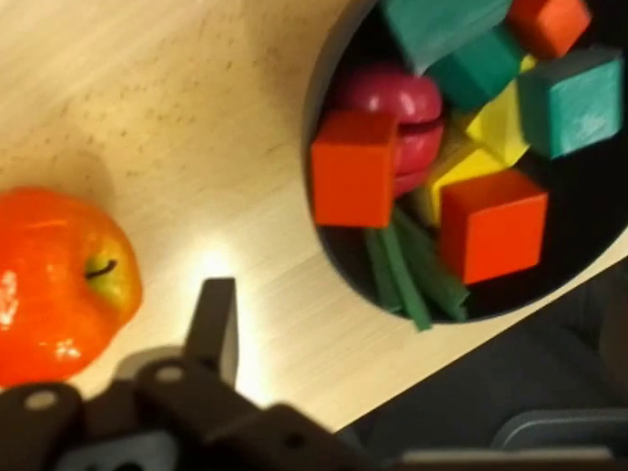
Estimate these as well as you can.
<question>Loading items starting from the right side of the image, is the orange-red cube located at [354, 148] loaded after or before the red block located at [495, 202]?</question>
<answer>after</answer>
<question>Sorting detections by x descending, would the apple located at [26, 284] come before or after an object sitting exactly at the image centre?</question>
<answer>after</answer>
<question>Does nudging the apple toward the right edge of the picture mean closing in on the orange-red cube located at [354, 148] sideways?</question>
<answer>yes</answer>
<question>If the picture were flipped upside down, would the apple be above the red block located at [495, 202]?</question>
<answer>yes</answer>
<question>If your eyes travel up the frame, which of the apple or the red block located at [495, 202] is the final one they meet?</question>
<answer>the red block</answer>
